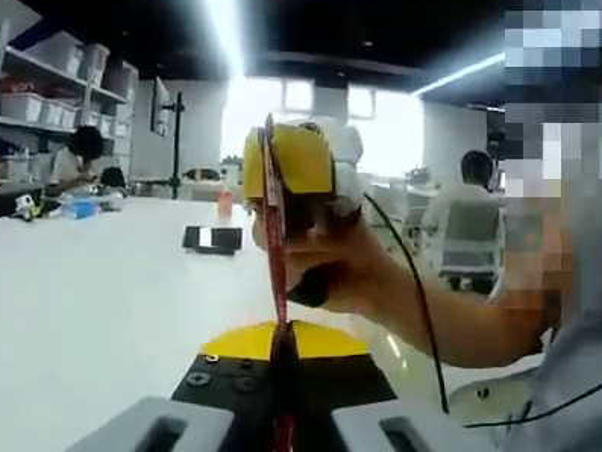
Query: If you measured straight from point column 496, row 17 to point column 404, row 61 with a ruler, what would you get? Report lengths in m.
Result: 1.80 m
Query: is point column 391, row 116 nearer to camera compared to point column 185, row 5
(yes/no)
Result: no
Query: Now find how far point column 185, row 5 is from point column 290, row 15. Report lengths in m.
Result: 1.16 m
